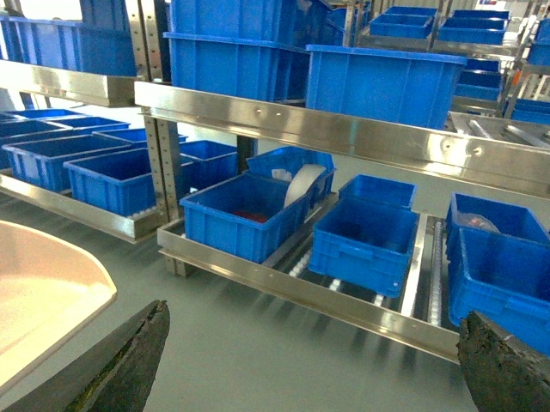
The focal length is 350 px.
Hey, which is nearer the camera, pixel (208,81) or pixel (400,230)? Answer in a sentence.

Pixel (208,81) is in front.

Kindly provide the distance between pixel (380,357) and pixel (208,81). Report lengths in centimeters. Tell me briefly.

approx 116 centimetres

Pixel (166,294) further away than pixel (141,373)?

yes

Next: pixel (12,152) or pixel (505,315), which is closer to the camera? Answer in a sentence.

Pixel (505,315) is nearer the lens.

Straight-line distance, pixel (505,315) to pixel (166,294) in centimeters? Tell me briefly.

Around 129 centimetres, point to point.

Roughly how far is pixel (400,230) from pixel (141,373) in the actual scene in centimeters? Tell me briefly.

Estimated: 147 centimetres.

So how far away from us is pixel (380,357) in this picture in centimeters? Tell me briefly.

132 centimetres, roughly.

